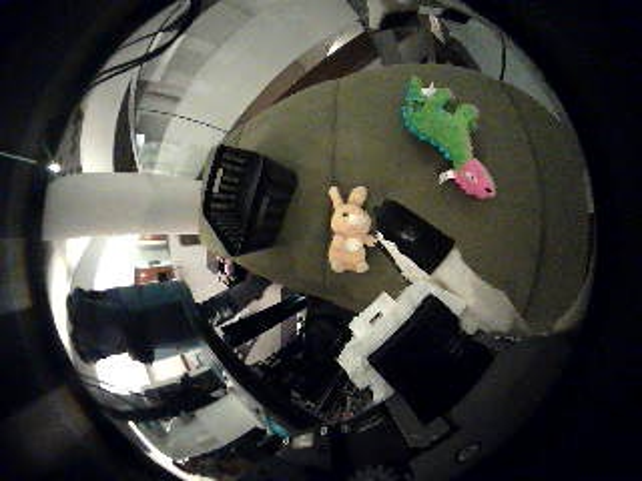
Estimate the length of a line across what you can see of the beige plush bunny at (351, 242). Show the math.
Real size ≈ 16.7 cm
Edges: (351, 193), (351, 271)
Size in the image = 271 - 193 = 78 px
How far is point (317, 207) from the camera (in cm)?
40.8
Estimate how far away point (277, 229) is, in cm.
46.5
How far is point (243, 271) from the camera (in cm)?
141.8
